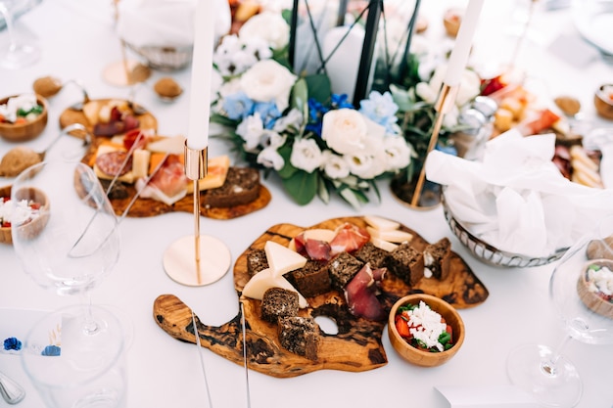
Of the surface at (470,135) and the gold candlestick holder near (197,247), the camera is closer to the gold candlestick holder near (197,247).
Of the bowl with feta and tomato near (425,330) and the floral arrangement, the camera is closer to the bowl with feta and tomato.
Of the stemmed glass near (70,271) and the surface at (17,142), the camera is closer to the stemmed glass near (70,271).
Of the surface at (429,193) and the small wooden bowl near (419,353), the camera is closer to the small wooden bowl near (419,353).
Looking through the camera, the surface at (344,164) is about 110.7 cm away.
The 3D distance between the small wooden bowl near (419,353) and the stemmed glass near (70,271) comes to 37.7 cm.
